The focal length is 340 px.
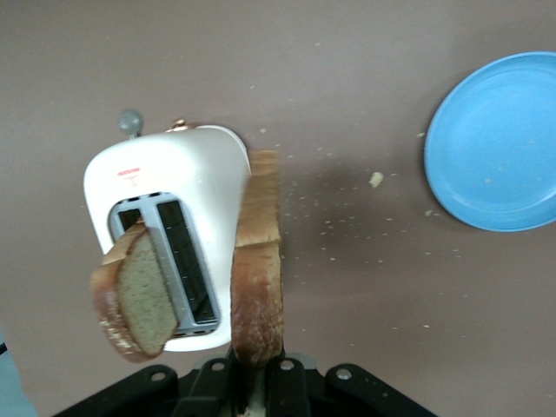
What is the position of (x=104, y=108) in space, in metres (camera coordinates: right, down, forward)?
(-0.241, -0.142, 0.456)

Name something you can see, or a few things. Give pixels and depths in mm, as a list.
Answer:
- toaster [165, 234]: 321 mm
- blue plate [499, 143]: 392 mm

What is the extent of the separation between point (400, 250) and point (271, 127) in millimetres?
237

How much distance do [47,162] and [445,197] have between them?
21.75 inches

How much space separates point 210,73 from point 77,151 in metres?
0.228

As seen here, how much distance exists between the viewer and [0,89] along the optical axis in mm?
470

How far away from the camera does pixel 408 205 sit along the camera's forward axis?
43.5 cm

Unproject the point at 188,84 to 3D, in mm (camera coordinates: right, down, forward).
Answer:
(-119, -164, 432)

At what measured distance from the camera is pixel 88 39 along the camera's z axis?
1.425ft

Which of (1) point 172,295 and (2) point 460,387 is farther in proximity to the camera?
(2) point 460,387

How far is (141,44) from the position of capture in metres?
0.427

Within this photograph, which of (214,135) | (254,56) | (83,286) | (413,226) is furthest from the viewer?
(83,286)

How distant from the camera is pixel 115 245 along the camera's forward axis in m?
0.292

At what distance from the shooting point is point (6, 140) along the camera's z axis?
490 millimetres

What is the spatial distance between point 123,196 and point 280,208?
0.685 feet

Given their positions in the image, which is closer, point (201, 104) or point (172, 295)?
point (172, 295)

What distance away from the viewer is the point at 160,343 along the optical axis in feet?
1.005

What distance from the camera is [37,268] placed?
1.793ft
